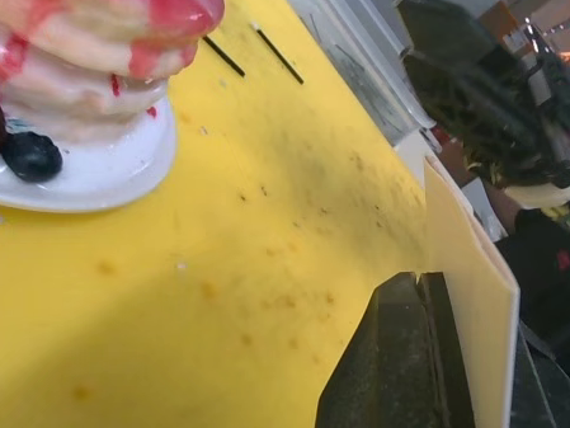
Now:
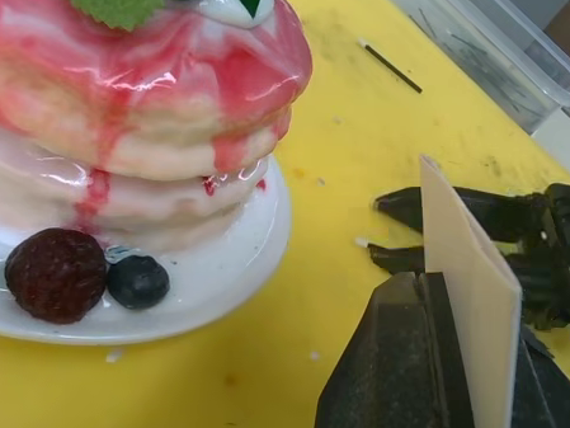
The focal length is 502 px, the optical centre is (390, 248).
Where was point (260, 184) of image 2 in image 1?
[152, 111]
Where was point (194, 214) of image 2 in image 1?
[98, 108]
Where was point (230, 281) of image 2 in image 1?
[116, 182]
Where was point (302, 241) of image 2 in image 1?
[181, 174]
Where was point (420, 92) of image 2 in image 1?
[302, 83]
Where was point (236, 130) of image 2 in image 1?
[155, 40]
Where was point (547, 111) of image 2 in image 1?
[408, 130]
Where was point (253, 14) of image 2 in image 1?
out of view
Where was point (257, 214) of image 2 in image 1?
[146, 135]
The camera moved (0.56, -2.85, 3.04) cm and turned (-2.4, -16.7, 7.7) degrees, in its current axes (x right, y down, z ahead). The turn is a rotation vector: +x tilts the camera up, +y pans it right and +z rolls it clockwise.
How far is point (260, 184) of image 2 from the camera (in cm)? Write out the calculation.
Match in image 1: (152, 111)
Lens distortion: small
Without the rotation = (152, 111) rotated by (2.4, 16.7, -7.7) degrees = (296, 123)
Parallax in y = 123 − 184 = -61 px
Pixels from centre = 123 − 248 = -125 px
Depth = (focal length × move down − pixels from centre × move ahead) ÷ parallax = (502 × (-2.85) − (-125) × 3.04) ÷ (-61) = (-1430.7 − (-380)) ÷ (-61) = -1050.7 ÷ (-61) = 17.2 cm
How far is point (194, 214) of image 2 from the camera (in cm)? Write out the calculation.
Match in image 1: (98, 108)
Lens distortion: small
Without the rotation = (98, 108) rotated by (2.4, 16.7, -7.7) degrees = (252, 130)
Parallax in y = 130 − 214 = -84 px
Pixels from centre = 130 − 248 = -118 px
Depth = (focal length × move down − pixels from centre × move ahead) ÷ parallax = (502 × (-2.85) − (-118) × 3.04) ÷ (-84) = (-1430.7 − (-358.72)) ÷ (-84) = -1071.98 ÷ (-84) = 12.8 cm
